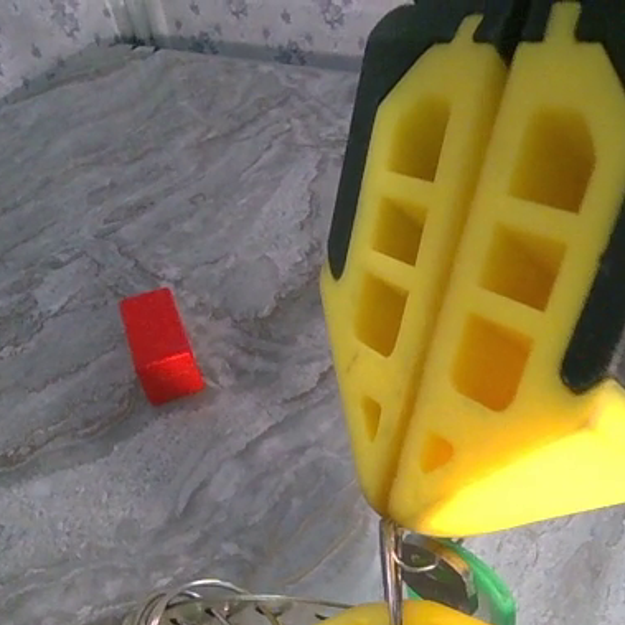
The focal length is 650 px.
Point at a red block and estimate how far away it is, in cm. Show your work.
Location: (164, 358)
Endpoints: (131, 355), (187, 335)
Apparent size = sqrt((187 - 131)^2 + (355 - 335)^2) = 59 px
Physical size: about 3.0 cm
Distance = focal length * physical size / apparent size = 650 * 3.0 / 59 = 33.1 cm
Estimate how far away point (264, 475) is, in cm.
31.8
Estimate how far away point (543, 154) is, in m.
0.073
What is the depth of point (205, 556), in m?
0.290
